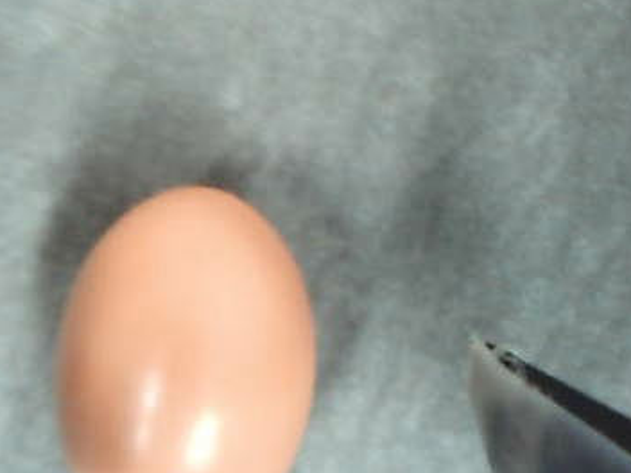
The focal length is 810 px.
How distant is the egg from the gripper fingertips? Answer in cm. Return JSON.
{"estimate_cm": 1.5}
